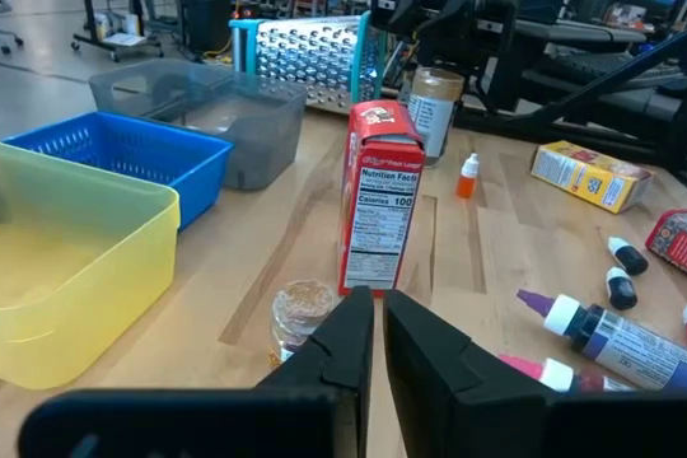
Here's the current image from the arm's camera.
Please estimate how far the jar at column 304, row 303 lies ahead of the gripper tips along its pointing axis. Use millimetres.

115

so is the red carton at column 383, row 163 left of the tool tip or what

no

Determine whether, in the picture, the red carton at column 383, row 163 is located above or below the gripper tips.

above

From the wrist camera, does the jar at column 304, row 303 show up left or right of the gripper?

left

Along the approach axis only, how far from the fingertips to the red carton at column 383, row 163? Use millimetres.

160

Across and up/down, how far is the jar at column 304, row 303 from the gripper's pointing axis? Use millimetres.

32 to the left, then 65 down

